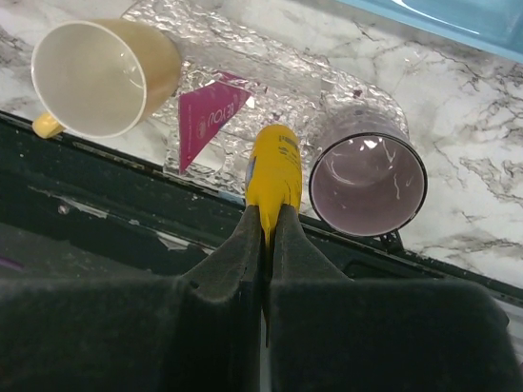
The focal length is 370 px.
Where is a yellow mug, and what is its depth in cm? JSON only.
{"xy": [103, 72], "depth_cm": 31.7}
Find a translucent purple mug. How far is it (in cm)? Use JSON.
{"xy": [368, 175], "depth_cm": 36.5}
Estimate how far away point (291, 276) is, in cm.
8.0
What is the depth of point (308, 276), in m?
0.080
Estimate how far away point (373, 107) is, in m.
0.348
